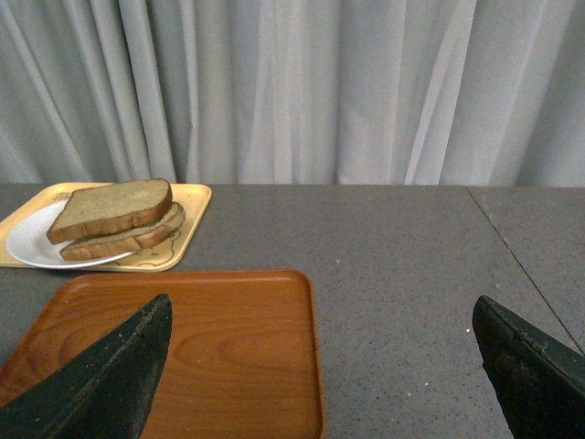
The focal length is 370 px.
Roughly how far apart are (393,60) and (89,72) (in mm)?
466

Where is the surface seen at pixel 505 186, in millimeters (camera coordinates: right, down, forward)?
(403, -71, 683)

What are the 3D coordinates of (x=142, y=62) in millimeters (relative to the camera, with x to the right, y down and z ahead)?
(-233, -249, 559)

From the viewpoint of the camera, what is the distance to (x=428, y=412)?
12.54 inches

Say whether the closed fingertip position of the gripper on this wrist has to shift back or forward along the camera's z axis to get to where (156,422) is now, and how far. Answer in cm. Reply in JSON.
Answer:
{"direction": "forward", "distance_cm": 21.2}

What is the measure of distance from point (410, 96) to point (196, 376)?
0.492m

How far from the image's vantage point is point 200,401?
0.327m

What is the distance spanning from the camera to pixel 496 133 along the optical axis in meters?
0.590

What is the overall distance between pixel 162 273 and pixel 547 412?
1.470 feet

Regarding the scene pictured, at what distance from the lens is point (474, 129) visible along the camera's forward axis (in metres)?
0.593

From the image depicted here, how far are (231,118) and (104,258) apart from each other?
1.004ft

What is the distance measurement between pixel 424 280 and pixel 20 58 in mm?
691

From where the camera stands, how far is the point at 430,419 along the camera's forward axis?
0.313m

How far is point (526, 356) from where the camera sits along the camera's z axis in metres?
0.078

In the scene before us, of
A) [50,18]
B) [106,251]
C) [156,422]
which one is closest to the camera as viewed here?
[156,422]

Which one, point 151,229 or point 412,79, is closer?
point 151,229

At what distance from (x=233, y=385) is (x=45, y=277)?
30.9 centimetres

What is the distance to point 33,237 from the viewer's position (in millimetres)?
521

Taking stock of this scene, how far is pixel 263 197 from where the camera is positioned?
2.122ft

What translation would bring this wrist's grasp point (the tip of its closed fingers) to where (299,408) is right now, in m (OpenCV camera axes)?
(-0.002, 0.141, 0.220)

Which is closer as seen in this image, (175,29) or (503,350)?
(503,350)

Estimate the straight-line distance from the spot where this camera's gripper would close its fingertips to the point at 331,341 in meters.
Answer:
0.300

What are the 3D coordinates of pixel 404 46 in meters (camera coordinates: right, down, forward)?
(0.160, -0.255, 0.518)

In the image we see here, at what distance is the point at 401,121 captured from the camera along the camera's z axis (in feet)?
1.924

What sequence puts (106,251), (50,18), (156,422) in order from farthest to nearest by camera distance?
1. (50,18)
2. (106,251)
3. (156,422)

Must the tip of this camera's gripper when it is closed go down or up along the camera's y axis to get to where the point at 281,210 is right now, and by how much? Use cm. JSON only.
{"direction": "up", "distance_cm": 4.4}

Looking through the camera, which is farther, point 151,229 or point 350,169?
point 350,169
